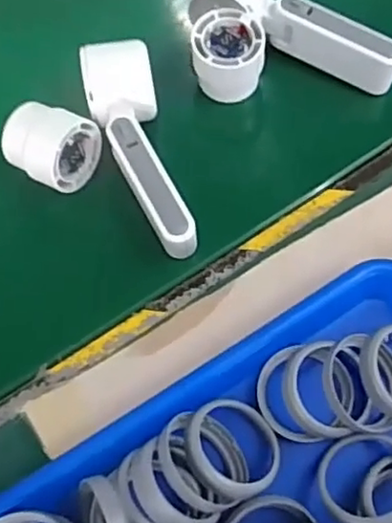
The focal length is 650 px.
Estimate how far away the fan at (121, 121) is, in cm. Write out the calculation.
Endpoints: (114, 41), (174, 258)
Physical span ≈ 15.8 cm
Span in pixels = √((174 - 114)² + (258 - 41)²) = 225 px
Distance from the camera = focal length × physical span / span in pixels = 650 × 15.8 / 225 = 45.6 cm
